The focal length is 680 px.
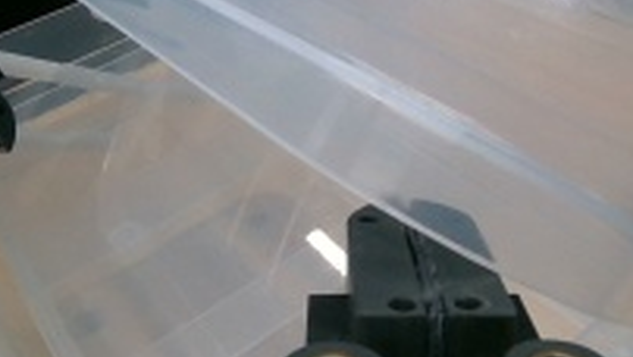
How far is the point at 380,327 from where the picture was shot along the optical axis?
0.079m

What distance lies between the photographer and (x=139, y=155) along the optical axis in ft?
1.333

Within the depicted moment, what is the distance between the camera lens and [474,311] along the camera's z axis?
0.078m

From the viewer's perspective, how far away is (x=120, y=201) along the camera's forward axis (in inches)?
15.69
